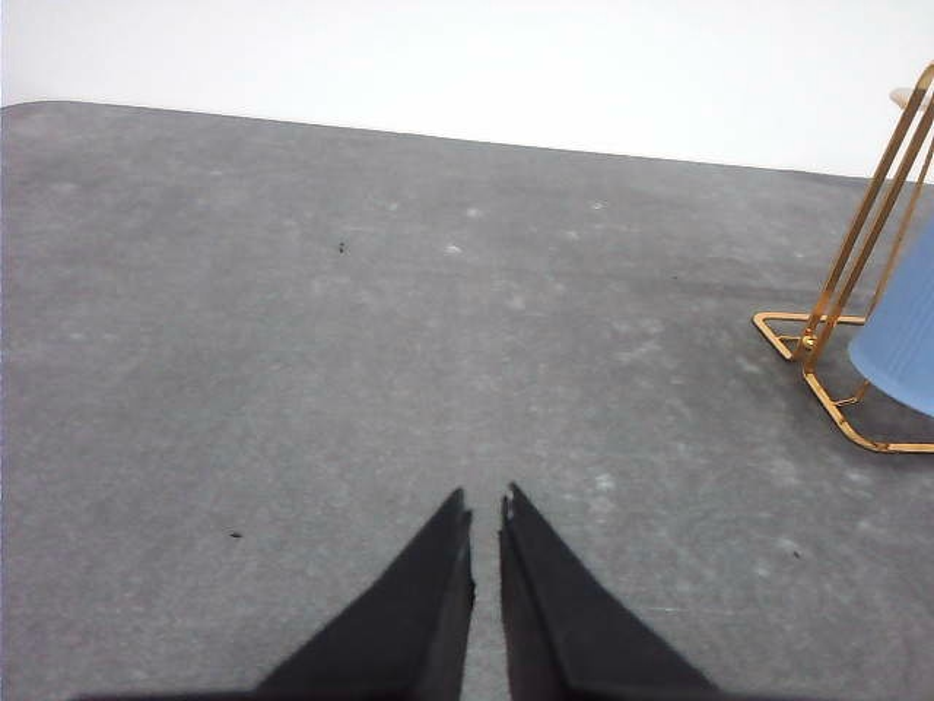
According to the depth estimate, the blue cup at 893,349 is 300 millimetres from the camera.
